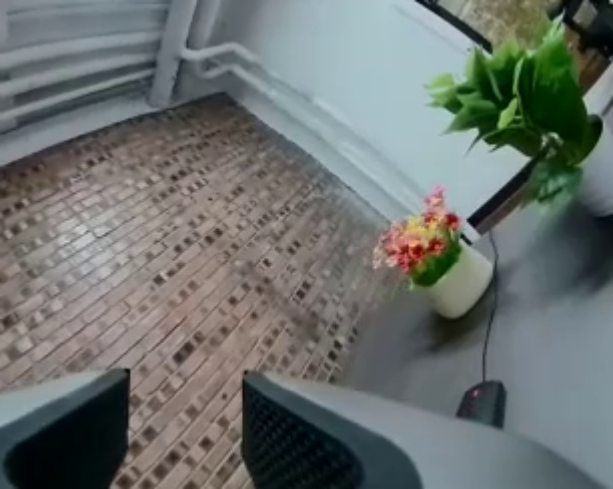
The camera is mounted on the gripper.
How far back from the lens is the spot at 257,209? Tell me briefly.

Along the camera's viewing axis, the spot at 257,209 is 1.87 metres out.

how far is it the brick wall at pixel 155,259 to the spot at 321,281
Tell me briefly.

The distance from the brick wall at pixel 155,259 to the spot at 321,281 is 0.96 metres.

What's the camera depth reading for the spot at 225,175? Tell me briefly.

From where the picture was taken, the spot at 225,175 is about 1.89 metres away.

